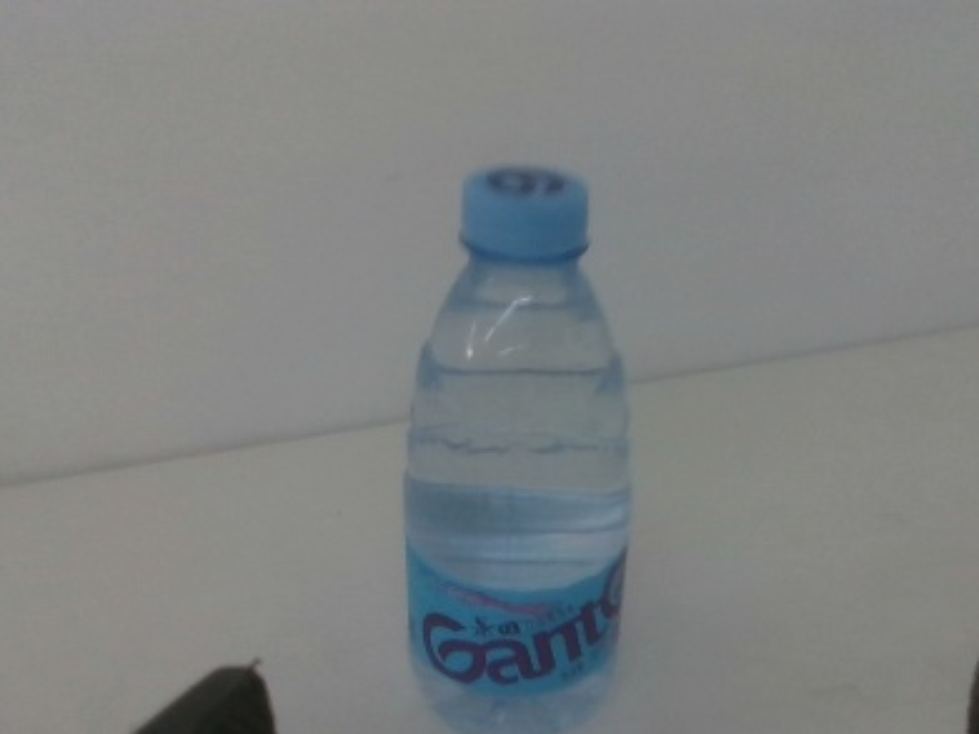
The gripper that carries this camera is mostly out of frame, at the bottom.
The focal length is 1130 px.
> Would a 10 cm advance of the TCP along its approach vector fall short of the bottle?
yes
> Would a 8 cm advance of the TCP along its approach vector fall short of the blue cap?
yes
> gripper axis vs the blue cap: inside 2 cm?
no
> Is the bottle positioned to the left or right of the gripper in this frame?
left
